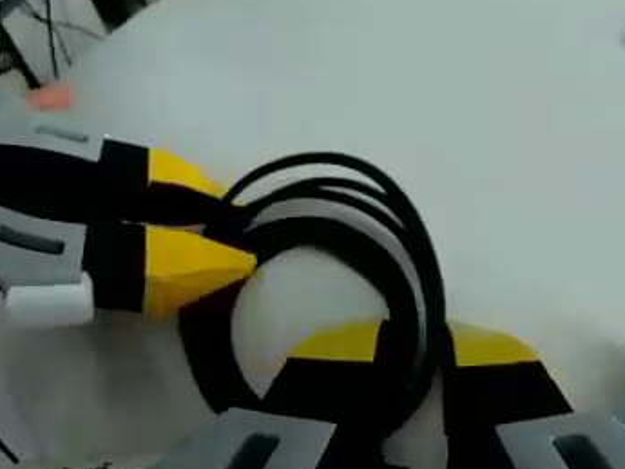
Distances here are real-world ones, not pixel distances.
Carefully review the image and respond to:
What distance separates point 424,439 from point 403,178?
0.348 ft

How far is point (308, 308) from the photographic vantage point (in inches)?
5.72

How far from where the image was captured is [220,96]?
229 mm

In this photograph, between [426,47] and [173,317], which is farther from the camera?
[426,47]

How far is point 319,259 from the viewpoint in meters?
0.15

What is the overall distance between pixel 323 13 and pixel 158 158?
0.579 feet

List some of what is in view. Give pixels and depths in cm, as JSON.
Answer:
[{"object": "white desk", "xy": [548, 91], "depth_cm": 15.9}]

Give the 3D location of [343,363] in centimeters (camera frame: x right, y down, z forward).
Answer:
(0.6, 3.1, 8.9)

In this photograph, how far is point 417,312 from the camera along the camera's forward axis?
12.9cm

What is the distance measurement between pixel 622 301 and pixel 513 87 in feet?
0.40

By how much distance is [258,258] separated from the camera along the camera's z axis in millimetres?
159

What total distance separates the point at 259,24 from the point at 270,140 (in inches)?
5.20

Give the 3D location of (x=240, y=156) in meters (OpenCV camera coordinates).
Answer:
(-0.039, -0.039, 0.197)

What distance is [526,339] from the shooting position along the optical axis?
11.5 centimetres

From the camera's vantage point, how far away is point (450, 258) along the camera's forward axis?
0.453ft

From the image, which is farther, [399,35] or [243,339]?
[399,35]

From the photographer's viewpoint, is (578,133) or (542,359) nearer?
(542,359)

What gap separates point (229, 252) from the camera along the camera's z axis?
140 millimetres
